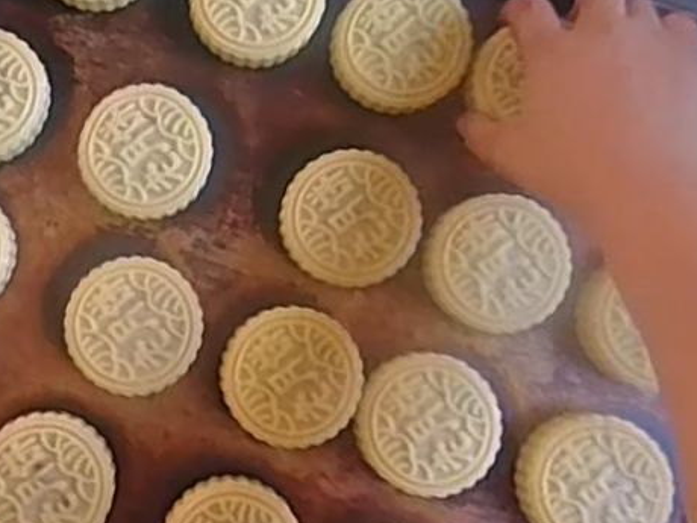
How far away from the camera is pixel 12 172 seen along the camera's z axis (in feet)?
1.603

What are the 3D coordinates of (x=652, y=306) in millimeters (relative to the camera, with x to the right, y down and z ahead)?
(115, 17, 403)

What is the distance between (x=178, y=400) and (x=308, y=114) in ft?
0.571

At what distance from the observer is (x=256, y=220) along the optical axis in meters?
0.514

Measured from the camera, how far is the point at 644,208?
0.417 metres

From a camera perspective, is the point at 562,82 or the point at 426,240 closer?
the point at 562,82

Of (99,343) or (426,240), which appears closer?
(99,343)

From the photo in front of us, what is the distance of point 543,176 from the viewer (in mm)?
459

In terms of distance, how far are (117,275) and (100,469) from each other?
10.0 cm

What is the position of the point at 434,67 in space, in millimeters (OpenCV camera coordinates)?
(42, -103, 508)

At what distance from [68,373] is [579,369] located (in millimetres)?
276

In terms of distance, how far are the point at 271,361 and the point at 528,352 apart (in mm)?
145

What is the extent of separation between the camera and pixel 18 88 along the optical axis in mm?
466

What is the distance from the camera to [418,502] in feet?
1.727

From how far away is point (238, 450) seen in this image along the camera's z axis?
504mm

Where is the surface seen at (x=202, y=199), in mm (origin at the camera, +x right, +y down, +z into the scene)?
(-82, -34, 506)

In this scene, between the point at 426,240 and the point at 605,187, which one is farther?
the point at 426,240

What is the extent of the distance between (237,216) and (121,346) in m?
0.097

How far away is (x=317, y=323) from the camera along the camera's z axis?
1.619ft

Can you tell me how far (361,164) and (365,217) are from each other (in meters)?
0.028

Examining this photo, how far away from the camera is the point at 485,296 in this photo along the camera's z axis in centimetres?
51.0
